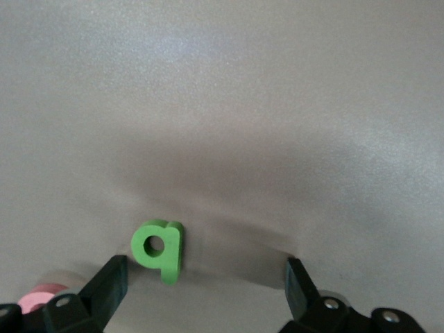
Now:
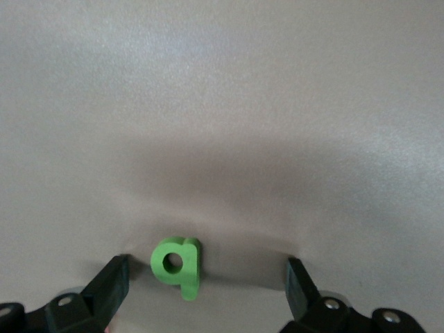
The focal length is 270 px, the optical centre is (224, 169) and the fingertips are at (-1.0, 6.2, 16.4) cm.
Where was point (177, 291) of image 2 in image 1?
[157, 274]
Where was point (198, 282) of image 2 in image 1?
[180, 267]
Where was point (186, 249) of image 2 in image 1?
[169, 233]
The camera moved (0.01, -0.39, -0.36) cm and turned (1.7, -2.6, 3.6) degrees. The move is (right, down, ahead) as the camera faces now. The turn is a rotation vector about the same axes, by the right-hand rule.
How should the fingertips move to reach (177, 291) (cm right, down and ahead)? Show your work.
Match in image 1: (157, 274)
Lens distortion: small
Corrected for the turn = (157, 274) rotated by (-1.7, 2.6, -3.6) degrees = (176, 286)
Shift in y = 286 - 291 = -5 px, too small to triangulate
Depth ≈ 14.9 cm
Right of the camera = (x - centre x) · depth / focal length = (177 - 224) · 14.9 / 270 = -2.6 cm
Down from the camera = (y - centre y) · depth / focal length = (291 - 169) · 14.9 / 270 = 6.7 cm
From the fingertips = (right, down, depth) - fingertips = (-2.6, 6.7, 14.9) - (-1.0, 6.2, 16.4) = (-1.6, 0.5, -1.5) cm
Between the fingers? yes
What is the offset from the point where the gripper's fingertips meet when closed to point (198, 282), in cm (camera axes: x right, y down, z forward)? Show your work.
Match in image 1: (180, 267)
Lens distortion: small
Corrected for the turn = (180, 267) rotated by (-1.7, 2.6, -3.6) degrees = (199, 278)
Shift in y = 278 - 282 = -4 px, too small to triangulate
Depth ≈ 14.5 cm
Right of the camera = (x - centre x) · depth / focal length = (198 - 224) · 14.5 / 270 = -1.4 cm
Down from the camera = (y - centre y) · depth / focal length = (282 - 169) · 14.5 / 270 = 6.1 cm
From the fingertips = (right, down, depth) - fingertips = (-1.4, 6.1, 14.5) - (-1.0, 6.2, 16.4) = (-0.4, -0.1, -1.9) cm
Between the fingers? yes
